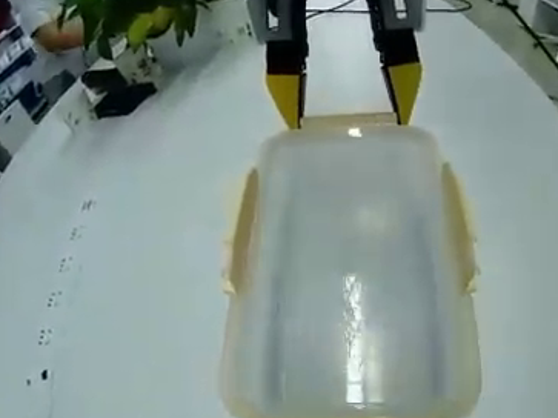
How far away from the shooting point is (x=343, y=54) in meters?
0.456

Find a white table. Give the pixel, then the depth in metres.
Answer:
(94,366), 0.224 metres

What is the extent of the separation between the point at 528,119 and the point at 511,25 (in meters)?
4.002

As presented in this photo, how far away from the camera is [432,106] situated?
32.6 cm

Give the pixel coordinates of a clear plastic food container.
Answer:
[354,275]

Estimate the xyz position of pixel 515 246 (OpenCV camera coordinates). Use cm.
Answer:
(17.7, 2.1, 19.8)

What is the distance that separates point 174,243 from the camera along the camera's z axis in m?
0.281

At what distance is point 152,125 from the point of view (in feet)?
1.471

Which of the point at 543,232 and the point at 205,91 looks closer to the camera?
the point at 543,232

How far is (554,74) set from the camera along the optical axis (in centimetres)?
190.6

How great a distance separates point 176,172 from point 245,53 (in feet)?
1.032

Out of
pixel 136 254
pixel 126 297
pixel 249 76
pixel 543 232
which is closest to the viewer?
pixel 543 232

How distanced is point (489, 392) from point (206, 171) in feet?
1.029

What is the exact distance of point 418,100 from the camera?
0.339 meters

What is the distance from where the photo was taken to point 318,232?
0.207 m

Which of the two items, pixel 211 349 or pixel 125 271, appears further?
pixel 125 271

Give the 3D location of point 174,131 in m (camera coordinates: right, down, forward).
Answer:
(-0.141, -0.107, 0.413)

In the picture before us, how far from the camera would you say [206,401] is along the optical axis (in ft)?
0.606

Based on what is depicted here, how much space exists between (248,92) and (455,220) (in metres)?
0.359
